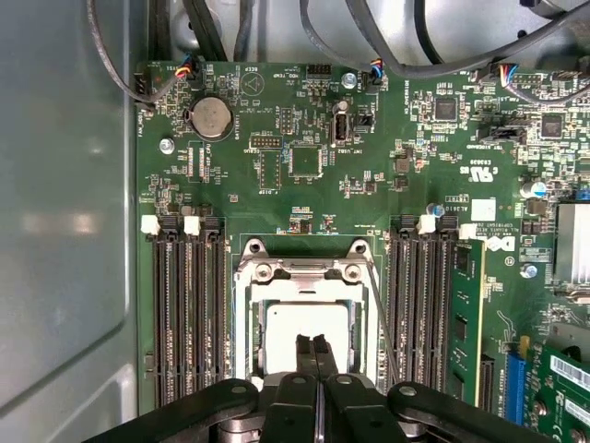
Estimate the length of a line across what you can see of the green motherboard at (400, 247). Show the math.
True size ≈ 22.9 cm
Edge pixels: (139, 234), (567, 256)
Size in pixels = sqrt((567 - 139)^2 + (256 - 234)^2) = 429 px
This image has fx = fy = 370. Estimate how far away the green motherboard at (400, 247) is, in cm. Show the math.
Distance = focal length * true size / size in pixels = 370 * 22.9 / 429 = 19.8 cm
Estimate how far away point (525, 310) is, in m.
0.20
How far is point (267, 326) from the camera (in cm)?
19.0
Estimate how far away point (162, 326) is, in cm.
19.5
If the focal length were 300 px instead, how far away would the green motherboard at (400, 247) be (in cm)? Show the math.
Distance = focal length * true size / size in pixels = 300 * 22.9 / 429 = 16.0 cm
